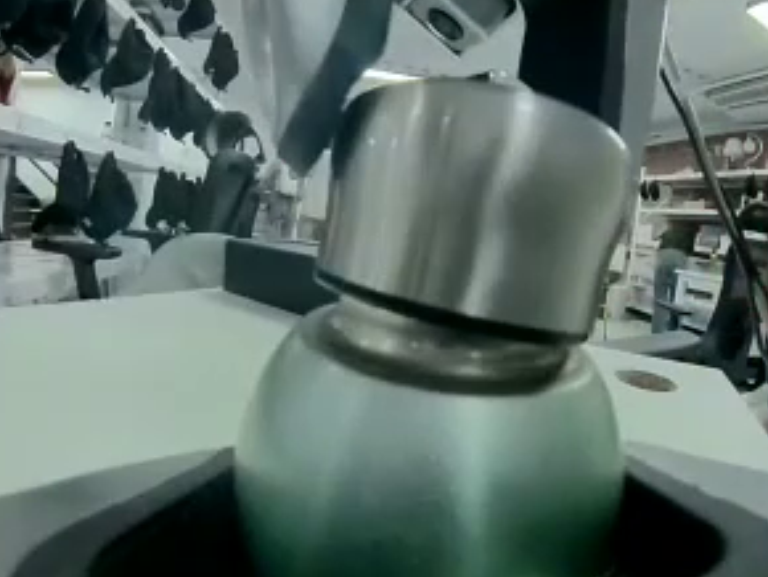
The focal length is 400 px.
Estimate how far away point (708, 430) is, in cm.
24.5
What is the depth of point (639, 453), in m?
0.083
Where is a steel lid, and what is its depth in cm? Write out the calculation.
Pixel: (467, 197)
Edge pixels: (446, 322), (507, 80)
Span in the image = sqrt((507 - 446)**2 + (322 - 80)**2) = 250 px
Physical span ~ 4.0 cm
Distance from the camera = focal length * physical span / span in the image = 400 * 4.0 / 250 = 6.4 cm
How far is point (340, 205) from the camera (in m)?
0.073
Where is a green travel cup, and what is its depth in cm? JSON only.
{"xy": [417, 512], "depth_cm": 5.7}
